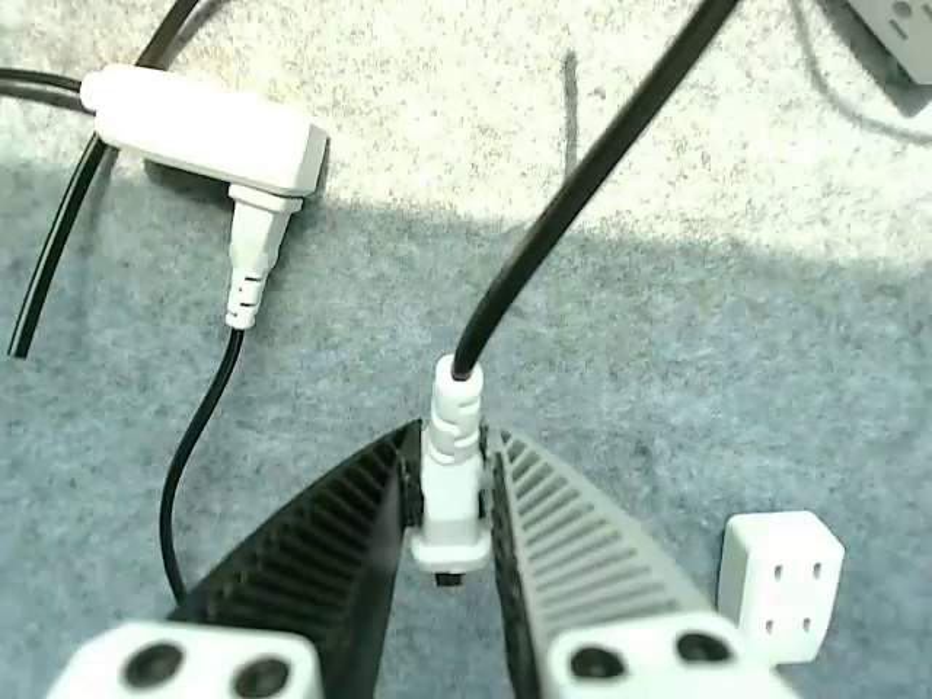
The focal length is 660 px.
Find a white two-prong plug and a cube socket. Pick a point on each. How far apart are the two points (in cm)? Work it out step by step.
White two-prong plug: pixel (447, 511), depth ≈ 12.5 cm
Cube socket: pixel (784, 573), depth ≈ 19.9 cm
Difference in the image plane ≈ 10.6 cm
Depth difference = 19.9 − 12.5 = 7.4 cm
Distance = √(difference in the image plane² + depth difference²) = √(10.6² + 7.4²) = 12.9 cm
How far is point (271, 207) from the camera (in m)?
0.157
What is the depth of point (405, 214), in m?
0.186
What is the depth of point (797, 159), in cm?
19.1
